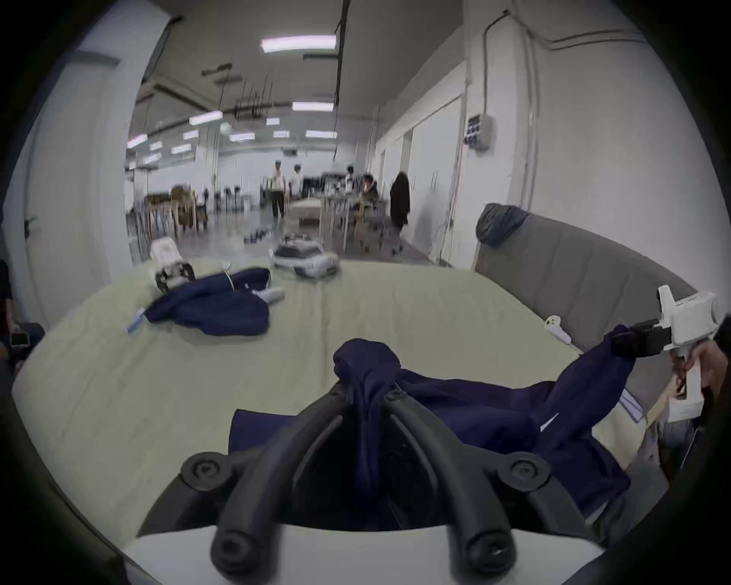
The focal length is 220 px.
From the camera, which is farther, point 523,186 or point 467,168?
point 467,168

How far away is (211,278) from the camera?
52.7cm

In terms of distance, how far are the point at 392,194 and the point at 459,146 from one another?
113.4cm

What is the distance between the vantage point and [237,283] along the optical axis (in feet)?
1.891

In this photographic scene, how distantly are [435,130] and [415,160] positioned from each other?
0.852m

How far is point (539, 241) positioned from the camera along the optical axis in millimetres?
681

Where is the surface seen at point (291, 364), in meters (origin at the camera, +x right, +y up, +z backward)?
(-0.145, -0.139, -0.394)

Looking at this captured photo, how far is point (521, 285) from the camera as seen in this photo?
0.796 metres

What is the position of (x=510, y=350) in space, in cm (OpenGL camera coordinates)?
(39.1, -15.5, -48.9)

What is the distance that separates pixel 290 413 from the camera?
29.5 centimetres

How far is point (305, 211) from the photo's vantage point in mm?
4447

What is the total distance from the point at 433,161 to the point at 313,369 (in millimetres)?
3496

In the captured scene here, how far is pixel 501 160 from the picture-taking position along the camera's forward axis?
1.510 m

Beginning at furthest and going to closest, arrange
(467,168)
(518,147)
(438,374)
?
(467,168) → (518,147) → (438,374)

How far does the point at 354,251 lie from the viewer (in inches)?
119.80

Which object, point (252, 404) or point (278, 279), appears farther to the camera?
point (278, 279)

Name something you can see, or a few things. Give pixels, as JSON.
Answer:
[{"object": "cloth", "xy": [367, 369]}]

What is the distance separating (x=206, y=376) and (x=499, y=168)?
2388mm
